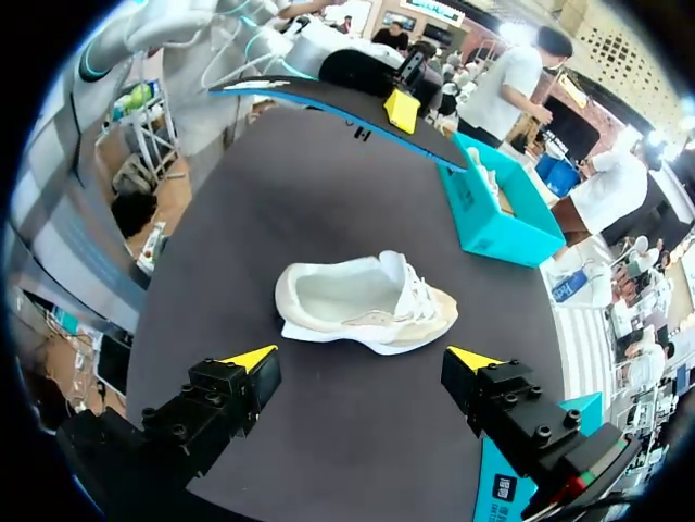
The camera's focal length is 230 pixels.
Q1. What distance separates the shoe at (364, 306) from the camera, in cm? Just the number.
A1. 32

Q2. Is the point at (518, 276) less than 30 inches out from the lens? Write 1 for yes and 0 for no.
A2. 1

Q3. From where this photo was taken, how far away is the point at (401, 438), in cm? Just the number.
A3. 28

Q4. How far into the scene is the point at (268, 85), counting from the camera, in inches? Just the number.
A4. 5

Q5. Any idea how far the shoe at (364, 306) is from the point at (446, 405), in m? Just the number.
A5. 0.23

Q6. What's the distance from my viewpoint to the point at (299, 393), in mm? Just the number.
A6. 286

